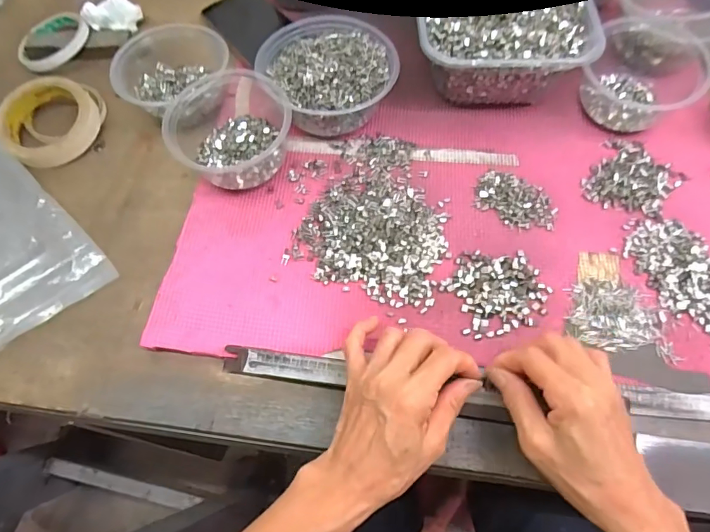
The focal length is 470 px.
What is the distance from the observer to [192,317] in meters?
0.395

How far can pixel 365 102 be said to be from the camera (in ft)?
1.446

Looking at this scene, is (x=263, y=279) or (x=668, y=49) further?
(x=668, y=49)

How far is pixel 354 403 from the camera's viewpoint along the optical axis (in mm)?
327

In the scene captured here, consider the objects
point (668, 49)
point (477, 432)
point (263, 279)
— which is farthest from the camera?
point (668, 49)

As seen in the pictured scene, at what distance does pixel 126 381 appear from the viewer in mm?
379

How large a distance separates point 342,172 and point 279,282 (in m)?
0.131

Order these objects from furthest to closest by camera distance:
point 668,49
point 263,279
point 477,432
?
1. point 668,49
2. point 263,279
3. point 477,432

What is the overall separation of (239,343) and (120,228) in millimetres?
176

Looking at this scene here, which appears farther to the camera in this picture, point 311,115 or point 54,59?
point 54,59

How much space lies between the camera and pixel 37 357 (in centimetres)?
38.9

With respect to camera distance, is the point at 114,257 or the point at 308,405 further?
the point at 114,257

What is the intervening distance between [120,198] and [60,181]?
0.067 m

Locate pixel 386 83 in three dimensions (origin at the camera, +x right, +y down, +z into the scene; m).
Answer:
(0.030, -0.176, 0.448)

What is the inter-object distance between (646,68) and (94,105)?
596 millimetres

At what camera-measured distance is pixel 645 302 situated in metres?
0.395

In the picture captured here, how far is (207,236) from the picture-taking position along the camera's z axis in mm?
433

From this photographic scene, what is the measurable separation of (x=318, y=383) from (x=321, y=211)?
16.0 cm

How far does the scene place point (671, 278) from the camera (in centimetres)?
40.0

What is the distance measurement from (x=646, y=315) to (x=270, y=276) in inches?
12.74

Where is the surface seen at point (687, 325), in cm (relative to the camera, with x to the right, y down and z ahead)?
(27.7, 5.0, 38.5)

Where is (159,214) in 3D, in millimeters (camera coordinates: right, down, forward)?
(-191, -50, 456)

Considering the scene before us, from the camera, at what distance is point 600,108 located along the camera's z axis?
48.2 centimetres
